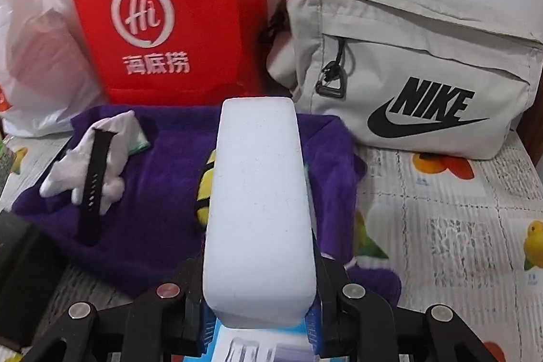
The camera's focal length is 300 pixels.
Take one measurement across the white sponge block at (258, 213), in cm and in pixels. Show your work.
Physical size ≈ 3.2 cm
Endpoints: (209, 213), (309, 213)
Size in pixels = 309 - 209 = 100 px
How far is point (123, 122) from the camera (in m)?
0.330
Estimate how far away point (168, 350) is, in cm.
6.2
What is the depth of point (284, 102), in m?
0.126
